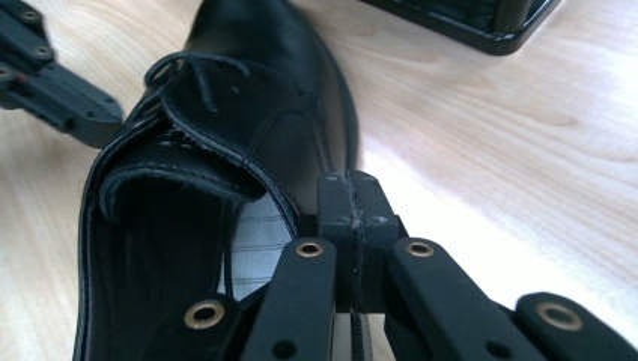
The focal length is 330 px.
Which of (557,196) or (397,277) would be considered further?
(557,196)

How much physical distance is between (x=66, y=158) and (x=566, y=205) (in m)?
0.336

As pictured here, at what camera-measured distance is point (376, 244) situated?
81 millimetres

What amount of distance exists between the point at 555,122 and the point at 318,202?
0.507ft

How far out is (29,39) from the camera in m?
0.151

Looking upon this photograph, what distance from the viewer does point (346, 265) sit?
8.2 centimetres

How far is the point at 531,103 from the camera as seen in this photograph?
7.04 inches

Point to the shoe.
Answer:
(249, 113)

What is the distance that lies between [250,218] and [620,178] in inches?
7.42

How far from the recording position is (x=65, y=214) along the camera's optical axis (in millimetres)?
235

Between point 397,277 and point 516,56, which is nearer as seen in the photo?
point 397,277

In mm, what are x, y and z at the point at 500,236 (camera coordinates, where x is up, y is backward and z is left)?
(-27, -157, -88)

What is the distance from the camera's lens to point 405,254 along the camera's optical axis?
0.231 ft

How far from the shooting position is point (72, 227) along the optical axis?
0.227 meters

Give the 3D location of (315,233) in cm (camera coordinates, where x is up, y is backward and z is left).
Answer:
(-1.4, -8.6, 0.1)

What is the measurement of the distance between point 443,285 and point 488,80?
17.0 cm

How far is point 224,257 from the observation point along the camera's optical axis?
0.188m

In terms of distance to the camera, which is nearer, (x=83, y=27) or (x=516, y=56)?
(x=516, y=56)
